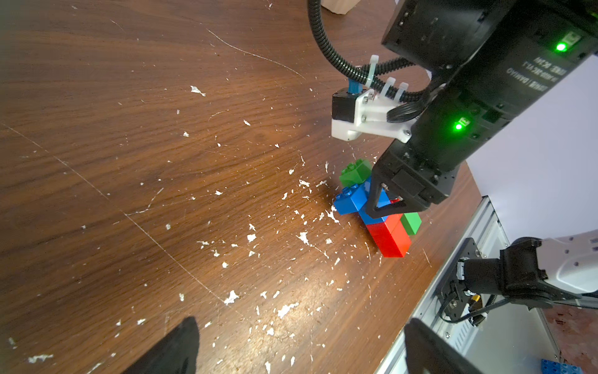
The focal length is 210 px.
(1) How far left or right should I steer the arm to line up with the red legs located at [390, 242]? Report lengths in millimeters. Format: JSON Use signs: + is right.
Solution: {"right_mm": 131}
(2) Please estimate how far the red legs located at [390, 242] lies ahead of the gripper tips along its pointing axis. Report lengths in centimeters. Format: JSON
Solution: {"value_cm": 17.6}
